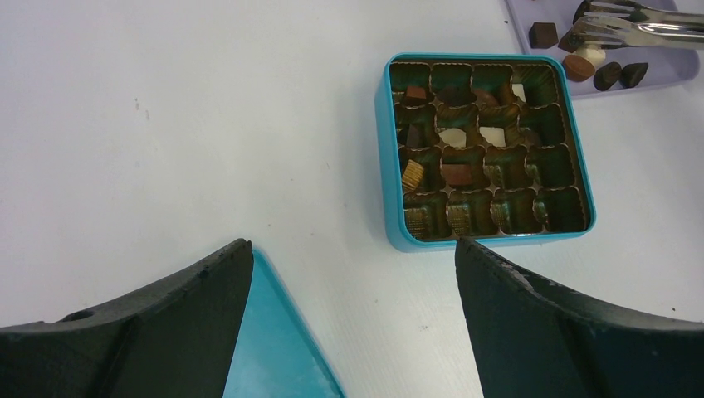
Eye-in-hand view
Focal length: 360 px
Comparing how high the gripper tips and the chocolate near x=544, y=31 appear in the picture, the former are lower.
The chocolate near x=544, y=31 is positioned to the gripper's right.
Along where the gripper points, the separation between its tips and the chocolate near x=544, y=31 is 33 centimetres.
